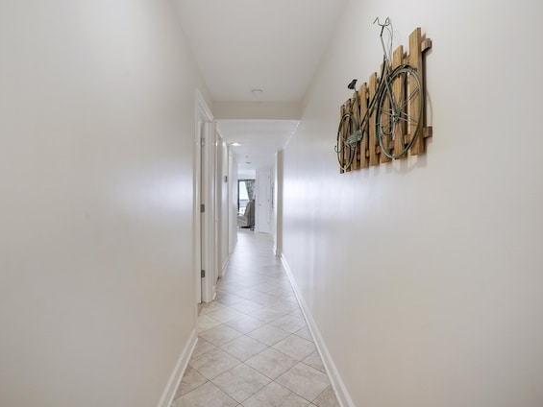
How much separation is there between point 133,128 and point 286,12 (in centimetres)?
135

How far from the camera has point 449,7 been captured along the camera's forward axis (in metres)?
0.82

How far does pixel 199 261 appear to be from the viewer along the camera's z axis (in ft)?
10.5

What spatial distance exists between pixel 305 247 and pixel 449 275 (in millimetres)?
2428

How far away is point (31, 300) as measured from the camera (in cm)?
65

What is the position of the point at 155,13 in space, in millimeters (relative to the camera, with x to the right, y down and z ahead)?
(-608, -988, 1512)

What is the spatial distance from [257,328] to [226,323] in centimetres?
32

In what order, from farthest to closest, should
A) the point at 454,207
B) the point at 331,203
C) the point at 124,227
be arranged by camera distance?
the point at 331,203 > the point at 124,227 > the point at 454,207

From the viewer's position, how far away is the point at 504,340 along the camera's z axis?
0.65 m

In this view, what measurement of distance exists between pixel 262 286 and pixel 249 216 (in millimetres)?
8000

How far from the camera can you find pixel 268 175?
979 centimetres

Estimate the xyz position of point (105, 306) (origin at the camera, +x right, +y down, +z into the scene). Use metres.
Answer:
(-0.58, 0.36, 1.00)

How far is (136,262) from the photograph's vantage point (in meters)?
1.28

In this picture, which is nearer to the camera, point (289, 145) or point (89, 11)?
point (89, 11)

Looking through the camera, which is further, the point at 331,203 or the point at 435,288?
the point at 331,203

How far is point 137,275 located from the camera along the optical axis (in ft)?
4.26

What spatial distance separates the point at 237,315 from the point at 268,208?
6944mm

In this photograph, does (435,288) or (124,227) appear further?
(124,227)

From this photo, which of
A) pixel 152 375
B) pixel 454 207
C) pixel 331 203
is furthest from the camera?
pixel 331 203

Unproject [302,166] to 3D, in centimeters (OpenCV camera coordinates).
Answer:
(36, -44, 353)

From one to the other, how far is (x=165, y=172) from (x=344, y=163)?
105 cm

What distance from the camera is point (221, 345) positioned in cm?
250

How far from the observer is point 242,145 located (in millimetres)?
5809
